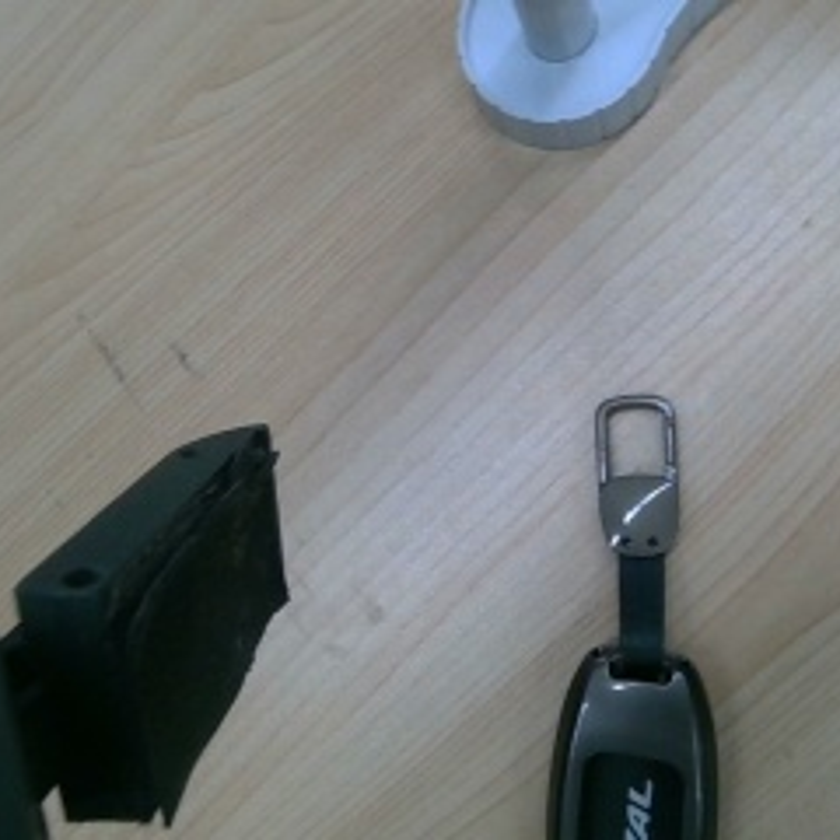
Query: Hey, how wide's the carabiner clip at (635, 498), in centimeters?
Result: My estimate is 2.1 cm.
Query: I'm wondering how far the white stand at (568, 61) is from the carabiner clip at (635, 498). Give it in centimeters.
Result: Straight line: 12.1 cm.
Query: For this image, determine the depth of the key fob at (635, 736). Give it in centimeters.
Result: Its depth is about 18.6 cm.
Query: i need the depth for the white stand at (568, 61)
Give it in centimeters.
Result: 20.8 cm or so.
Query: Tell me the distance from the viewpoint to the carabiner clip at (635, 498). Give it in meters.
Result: The carabiner clip at (635, 498) sits about 0.199 m away.
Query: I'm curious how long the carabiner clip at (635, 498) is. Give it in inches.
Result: Looks like 1.7 in.
